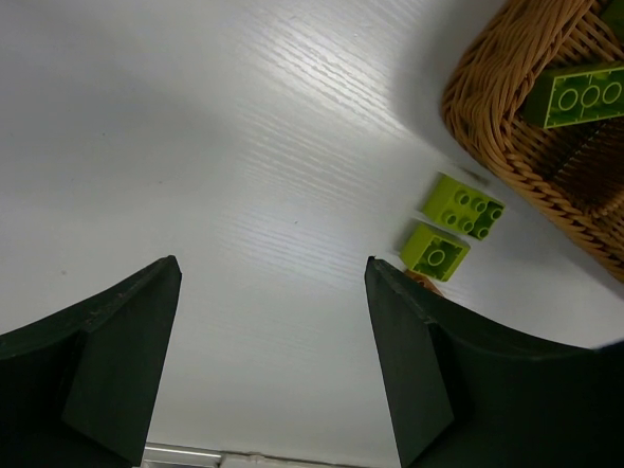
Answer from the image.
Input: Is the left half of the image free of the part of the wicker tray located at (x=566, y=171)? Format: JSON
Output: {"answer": "yes"}
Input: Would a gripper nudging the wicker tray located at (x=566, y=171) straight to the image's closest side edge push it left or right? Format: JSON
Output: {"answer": "right"}
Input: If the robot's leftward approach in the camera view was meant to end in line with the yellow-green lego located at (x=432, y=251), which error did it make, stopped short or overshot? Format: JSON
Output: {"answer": "overshot"}
